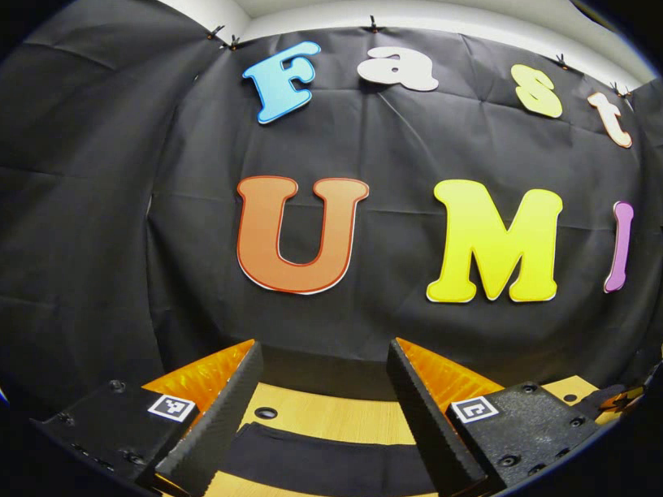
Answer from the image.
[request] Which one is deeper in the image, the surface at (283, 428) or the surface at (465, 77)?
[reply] the surface at (465, 77)
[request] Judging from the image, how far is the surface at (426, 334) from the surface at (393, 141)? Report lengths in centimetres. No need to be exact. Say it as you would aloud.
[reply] fifty-three centimetres
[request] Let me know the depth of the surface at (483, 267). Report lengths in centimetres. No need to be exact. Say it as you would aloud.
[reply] fifty-three centimetres
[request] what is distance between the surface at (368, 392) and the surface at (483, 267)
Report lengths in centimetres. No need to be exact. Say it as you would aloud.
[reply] forty-seven centimetres
